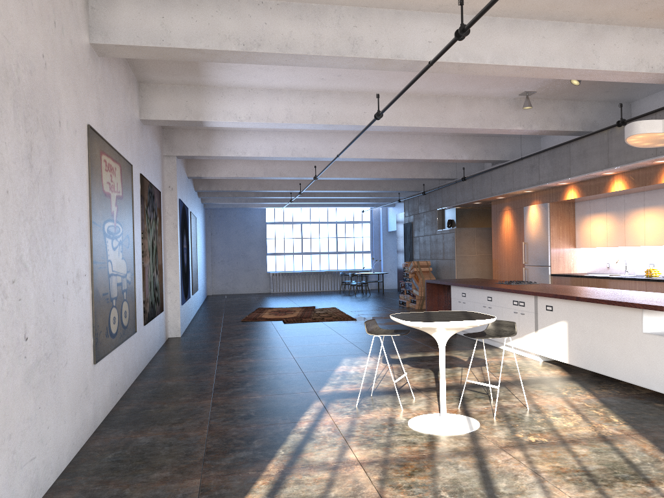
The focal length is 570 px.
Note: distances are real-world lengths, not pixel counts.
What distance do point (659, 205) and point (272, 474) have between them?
7833 millimetres

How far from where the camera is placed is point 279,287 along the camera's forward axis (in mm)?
24179

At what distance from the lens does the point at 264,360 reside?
8.29 m

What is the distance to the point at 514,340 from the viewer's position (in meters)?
8.35

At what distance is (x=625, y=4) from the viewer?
5815 millimetres

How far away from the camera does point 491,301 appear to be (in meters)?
9.04

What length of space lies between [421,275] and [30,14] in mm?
12608

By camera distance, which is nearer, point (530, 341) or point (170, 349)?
point (530, 341)

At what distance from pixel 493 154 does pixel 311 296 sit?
1108 cm

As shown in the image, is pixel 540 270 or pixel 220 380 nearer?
pixel 220 380

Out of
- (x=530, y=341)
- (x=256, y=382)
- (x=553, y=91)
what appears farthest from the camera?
(x=553, y=91)

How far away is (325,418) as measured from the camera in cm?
527

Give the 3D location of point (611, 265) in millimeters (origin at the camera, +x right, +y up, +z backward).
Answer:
(4733, -74, -10643)

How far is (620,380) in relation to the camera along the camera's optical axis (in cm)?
655

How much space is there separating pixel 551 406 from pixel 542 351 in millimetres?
2203

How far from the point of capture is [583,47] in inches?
246

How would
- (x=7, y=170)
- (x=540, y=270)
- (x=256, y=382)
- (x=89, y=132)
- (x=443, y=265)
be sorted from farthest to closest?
(x=443, y=265) > (x=540, y=270) > (x=256, y=382) > (x=89, y=132) > (x=7, y=170)

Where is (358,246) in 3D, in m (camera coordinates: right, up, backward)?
(0.11, 0.68, -25.22)

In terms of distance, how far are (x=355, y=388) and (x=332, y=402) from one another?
651 millimetres

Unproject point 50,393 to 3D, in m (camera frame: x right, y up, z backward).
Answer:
(-2.06, -0.89, -3.87)

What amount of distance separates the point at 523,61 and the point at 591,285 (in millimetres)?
5186

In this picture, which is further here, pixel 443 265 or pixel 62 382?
pixel 443 265

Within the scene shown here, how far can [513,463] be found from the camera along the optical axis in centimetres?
405
